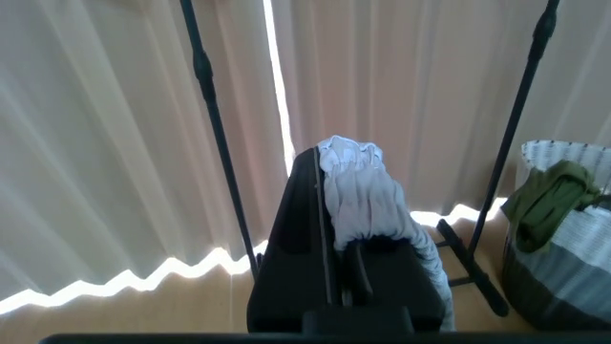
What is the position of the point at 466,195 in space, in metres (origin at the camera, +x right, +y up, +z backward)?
(0.655, -0.099, -1.227)

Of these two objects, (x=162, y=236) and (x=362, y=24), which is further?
(x=162, y=236)

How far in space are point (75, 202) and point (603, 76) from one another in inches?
68.51

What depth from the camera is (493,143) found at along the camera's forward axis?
1092 mm

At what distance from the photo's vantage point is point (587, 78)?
100.0 cm

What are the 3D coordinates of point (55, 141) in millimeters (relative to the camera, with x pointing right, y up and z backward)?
(-673, 78, -843)

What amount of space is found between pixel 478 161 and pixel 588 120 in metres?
0.41

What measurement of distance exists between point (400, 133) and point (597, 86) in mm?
684

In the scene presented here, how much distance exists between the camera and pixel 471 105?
983 mm

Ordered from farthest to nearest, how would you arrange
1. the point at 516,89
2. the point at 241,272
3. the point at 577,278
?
the point at 241,272 → the point at 516,89 → the point at 577,278

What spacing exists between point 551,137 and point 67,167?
1613 mm

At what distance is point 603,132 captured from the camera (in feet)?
3.77

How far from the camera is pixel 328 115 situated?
36.63 inches

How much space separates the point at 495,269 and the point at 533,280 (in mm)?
199

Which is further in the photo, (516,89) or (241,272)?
(241,272)

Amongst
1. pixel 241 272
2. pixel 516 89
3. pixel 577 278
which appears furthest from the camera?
pixel 241 272

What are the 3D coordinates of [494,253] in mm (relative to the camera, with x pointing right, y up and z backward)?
(702, -304, -1121)

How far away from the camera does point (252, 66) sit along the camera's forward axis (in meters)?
0.79

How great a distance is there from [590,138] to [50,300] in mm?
2140

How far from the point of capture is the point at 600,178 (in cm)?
89.0

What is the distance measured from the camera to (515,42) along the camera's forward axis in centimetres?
88.2

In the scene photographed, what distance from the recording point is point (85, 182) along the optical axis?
0.93m

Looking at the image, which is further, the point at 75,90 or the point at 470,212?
the point at 470,212
